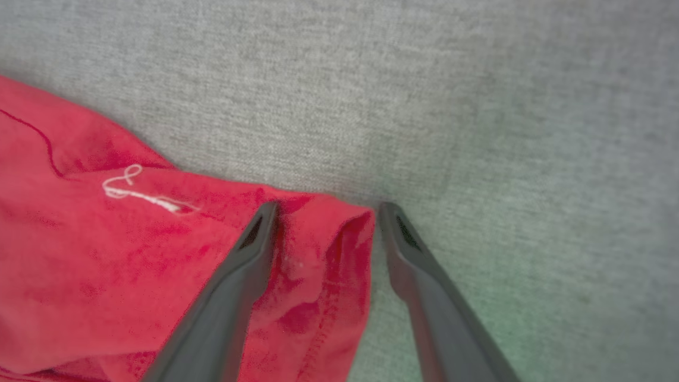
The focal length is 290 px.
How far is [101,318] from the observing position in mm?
108

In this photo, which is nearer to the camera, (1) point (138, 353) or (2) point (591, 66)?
(2) point (591, 66)

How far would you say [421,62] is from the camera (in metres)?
0.087

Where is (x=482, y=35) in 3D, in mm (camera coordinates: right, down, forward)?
(41, -44, 85)

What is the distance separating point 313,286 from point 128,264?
74mm

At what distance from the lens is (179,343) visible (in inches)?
2.31

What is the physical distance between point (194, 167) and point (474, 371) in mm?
101

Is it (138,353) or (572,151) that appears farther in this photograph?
(138,353)

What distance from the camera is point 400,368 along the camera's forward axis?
0.101 m

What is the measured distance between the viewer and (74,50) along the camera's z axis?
0.106 m

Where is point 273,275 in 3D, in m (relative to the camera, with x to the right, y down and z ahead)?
(-0.023, 0.029, 0.099)

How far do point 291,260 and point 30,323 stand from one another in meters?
0.125

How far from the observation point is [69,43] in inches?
4.21

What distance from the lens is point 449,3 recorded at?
0.085 m

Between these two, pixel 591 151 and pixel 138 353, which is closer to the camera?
pixel 591 151

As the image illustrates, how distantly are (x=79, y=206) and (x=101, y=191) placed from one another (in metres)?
0.014

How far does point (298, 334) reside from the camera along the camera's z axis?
0.101m

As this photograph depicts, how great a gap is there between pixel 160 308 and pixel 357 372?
77 millimetres

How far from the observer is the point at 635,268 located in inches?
3.35

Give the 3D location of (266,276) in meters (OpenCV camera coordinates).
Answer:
(-0.021, 0.025, 0.084)

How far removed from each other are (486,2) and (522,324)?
0.319 feet
